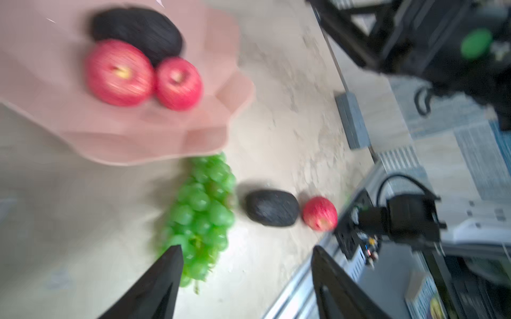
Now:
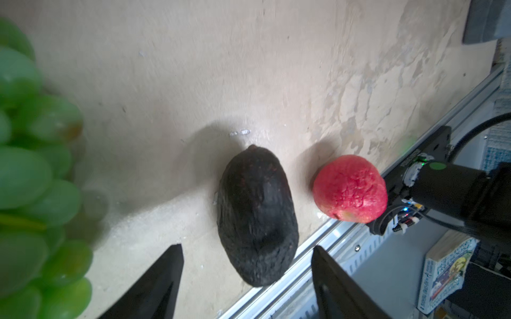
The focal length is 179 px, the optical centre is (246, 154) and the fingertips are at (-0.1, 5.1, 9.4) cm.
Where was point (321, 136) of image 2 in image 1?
[300, 189]
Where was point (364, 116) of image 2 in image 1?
[317, 181]
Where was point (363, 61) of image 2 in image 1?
[308, 157]
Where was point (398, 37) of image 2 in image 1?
[319, 147]
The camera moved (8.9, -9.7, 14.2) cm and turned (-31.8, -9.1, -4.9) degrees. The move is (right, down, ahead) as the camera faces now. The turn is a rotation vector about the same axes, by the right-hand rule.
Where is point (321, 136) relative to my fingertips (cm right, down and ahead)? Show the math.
In image 1: (300, 189)
Lens distortion: small, but non-square pixels can throw off triangulation
Depth by eye: about 17.3 cm
Right of the camera = (x - centre x) * depth / focal length = (321 - 246) * 17.3 / 179 = 7.2 cm
Down from the camera = (y - centre y) * depth / focal length = (136 - 154) * 17.3 / 179 = -1.7 cm
Offset = (right, down, depth) - fingertips = (7.2, -1.7, 17.3) - (-0.1, 5.1, 9.4) = (7.3, -6.8, 7.9) cm
Between the fingers? no
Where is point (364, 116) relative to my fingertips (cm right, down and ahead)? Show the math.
In image 1: (317, 181)
Lens distortion: small, but non-square pixels can throw off triangulation
Depth by eye: about 19.3 cm
Right of the camera: about 12.8 cm
Down from the camera: about -3.9 cm
Offset = (right, down, depth) - fingertips = (12.8, -3.9, 19.3) - (-0.1, 5.1, 9.4) = (12.9, -9.0, 9.9) cm
Between the fingers? no
